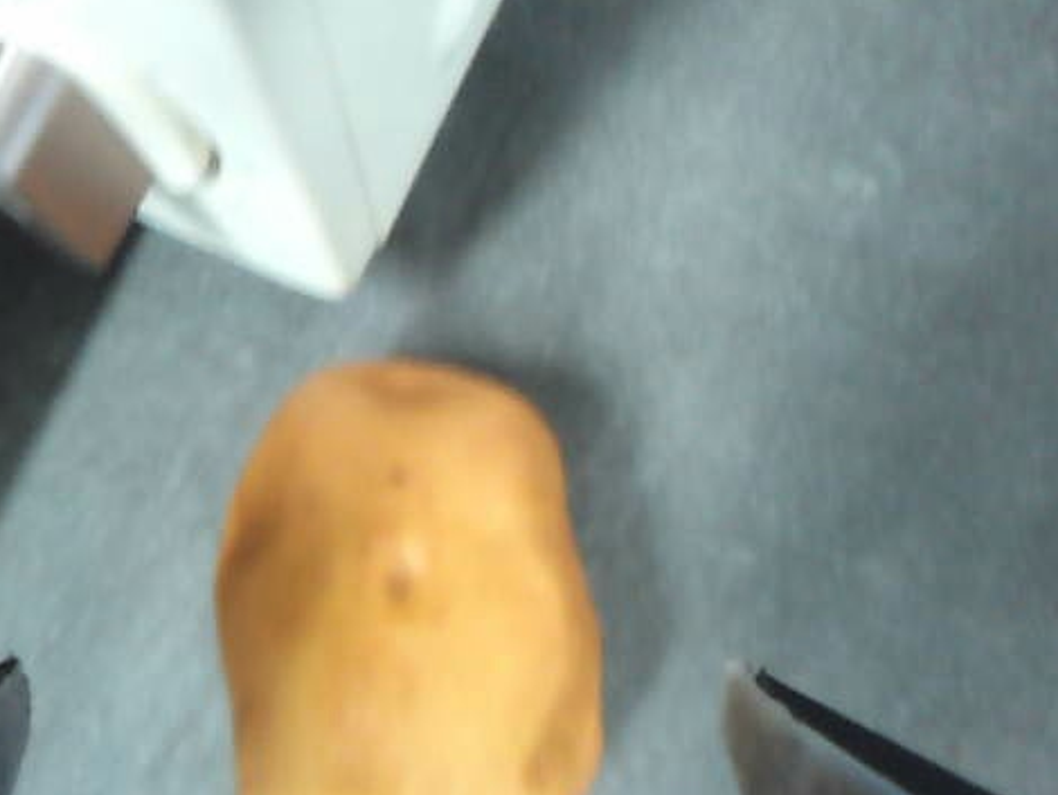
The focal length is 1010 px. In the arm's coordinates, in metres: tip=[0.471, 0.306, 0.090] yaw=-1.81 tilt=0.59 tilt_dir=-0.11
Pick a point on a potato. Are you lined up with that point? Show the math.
Potato: pixel (410, 642)
Where the gripper would land: (401, 687)
Offset right in the picture ≈ 0.002 m
Offset up in the picture ≈ 0.006 m
Picture right, in the arm's axes = (cos(yaw), sin(yaw)) = (cos(-1.81), sin(-1.81)) = (-0.237, -0.972)
Picture up, in the arm's axes = (-sin(yaw), cos(yaw)) = (0.972, -0.237)
Move = offset right × picture right + offset up × picture up = 0.002 × (-0.237, -0.972) + 0.006 × (0.972, -0.237) = (0.005, -0.003) m
New position = tip + move = (0.471, 0.306) + (0.005, -0.003) = (0.476, 0.303) m
Length of the move = √(0.005² + (-0.003)²) = 0.006 m
Lined up (within 0.02 m)? 0.006 < 0.02, so yes
